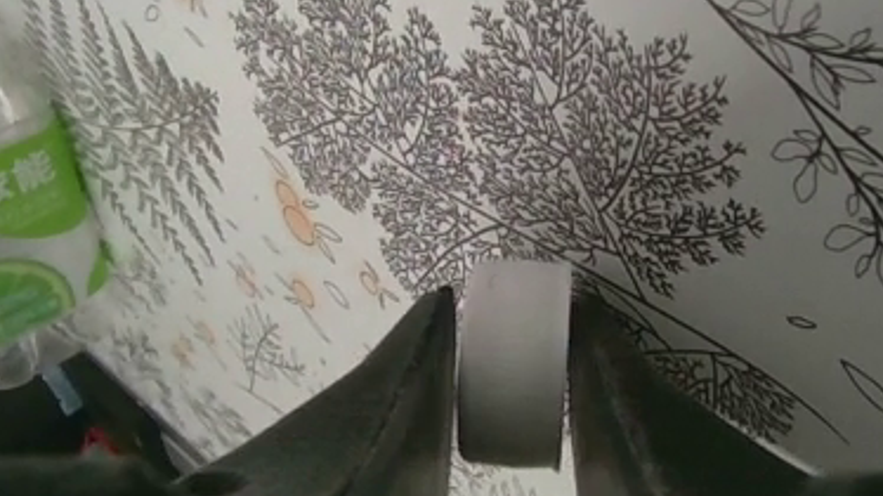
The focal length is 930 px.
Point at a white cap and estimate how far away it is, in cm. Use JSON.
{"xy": [515, 395], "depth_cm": 13.4}
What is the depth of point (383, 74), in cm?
15.9
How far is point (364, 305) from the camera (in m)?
0.207
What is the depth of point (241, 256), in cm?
24.6
